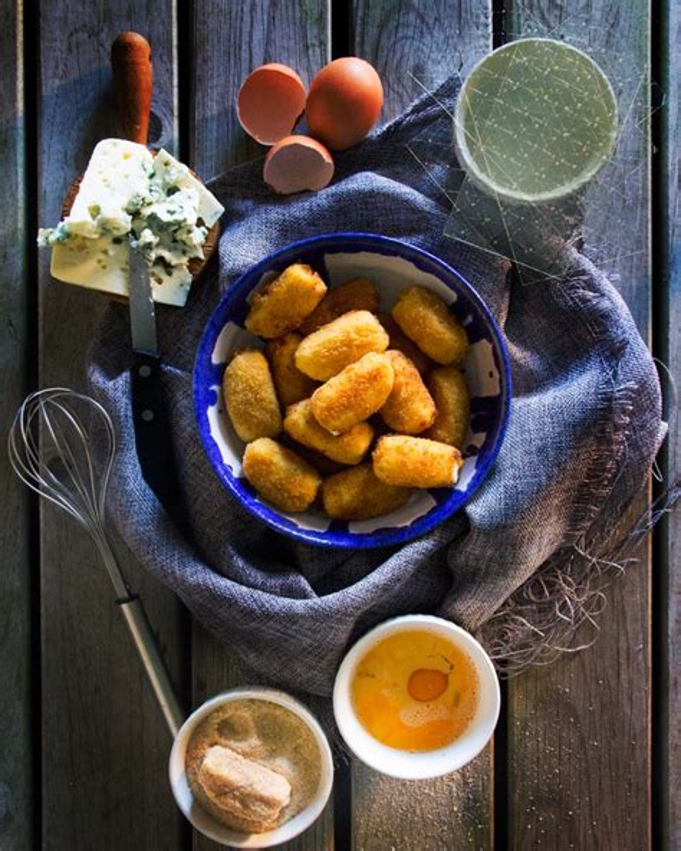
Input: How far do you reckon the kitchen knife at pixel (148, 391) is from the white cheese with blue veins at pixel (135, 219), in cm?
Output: 10.2 centimeters.
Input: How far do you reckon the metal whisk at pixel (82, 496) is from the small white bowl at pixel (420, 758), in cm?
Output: 25.7 centimeters.
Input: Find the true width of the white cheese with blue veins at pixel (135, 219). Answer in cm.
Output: 9.9 centimeters.
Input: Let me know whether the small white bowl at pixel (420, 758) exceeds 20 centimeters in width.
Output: Nope.
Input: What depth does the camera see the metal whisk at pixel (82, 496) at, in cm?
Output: 89.1 centimeters.
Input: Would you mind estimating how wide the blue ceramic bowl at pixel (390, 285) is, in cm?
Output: 18.3 centimeters.
